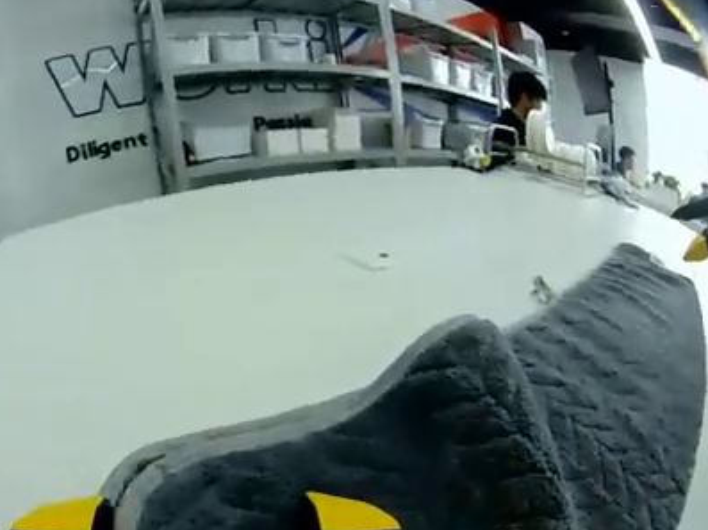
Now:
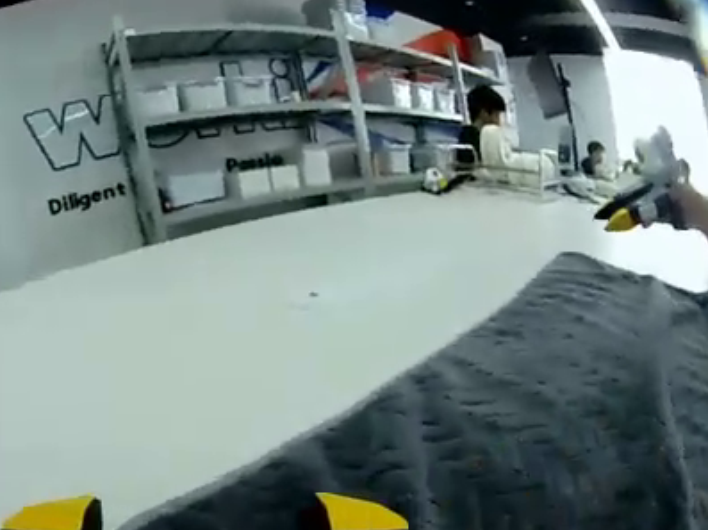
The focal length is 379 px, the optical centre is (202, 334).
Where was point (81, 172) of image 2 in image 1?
[102, 120]
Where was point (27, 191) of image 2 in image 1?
[44, 138]
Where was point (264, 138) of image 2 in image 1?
[295, 98]
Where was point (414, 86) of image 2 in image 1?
[452, 63]
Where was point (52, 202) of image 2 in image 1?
[70, 149]
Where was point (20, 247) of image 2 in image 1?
[34, 193]
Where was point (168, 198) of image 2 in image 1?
[192, 151]
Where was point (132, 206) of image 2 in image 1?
[154, 156]
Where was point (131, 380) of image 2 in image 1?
[164, 347]
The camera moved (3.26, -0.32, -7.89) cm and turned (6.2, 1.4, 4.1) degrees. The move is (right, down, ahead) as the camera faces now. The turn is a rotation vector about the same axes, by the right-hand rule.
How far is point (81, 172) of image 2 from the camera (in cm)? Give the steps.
Match in image 1: (102, 120)
Lens distortion: too large to triangulate
Depth by eye ≈ 227.2 cm
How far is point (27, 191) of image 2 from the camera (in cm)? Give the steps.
Match in image 1: (44, 138)
Lens distortion: too large to triangulate
Depth by eye ≈ 217.3 cm
